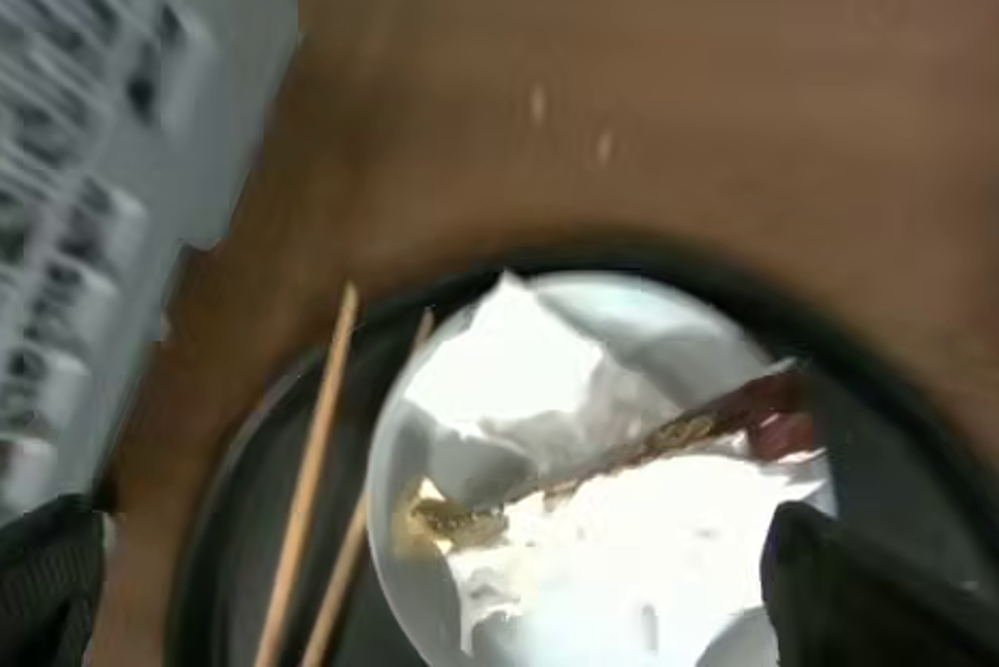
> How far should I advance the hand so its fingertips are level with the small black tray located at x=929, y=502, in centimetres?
approx. 13.9 cm
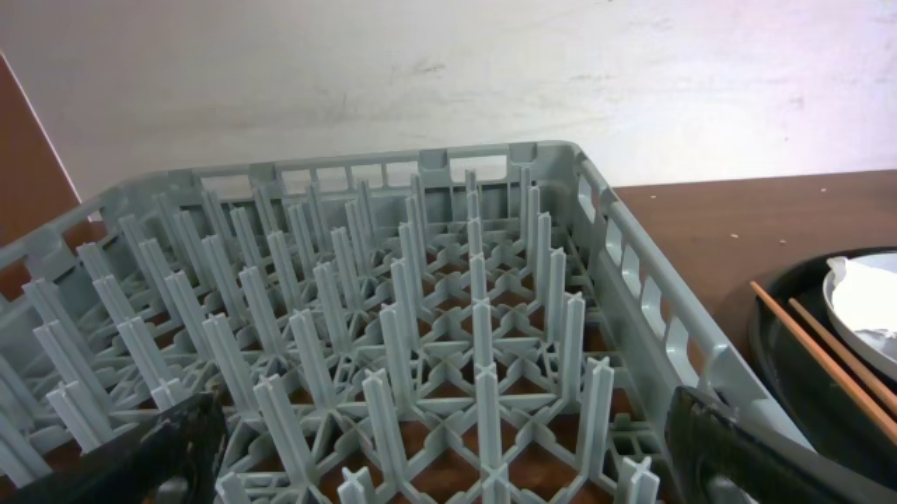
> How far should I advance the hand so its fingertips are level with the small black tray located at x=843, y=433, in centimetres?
approx. 12.1 cm
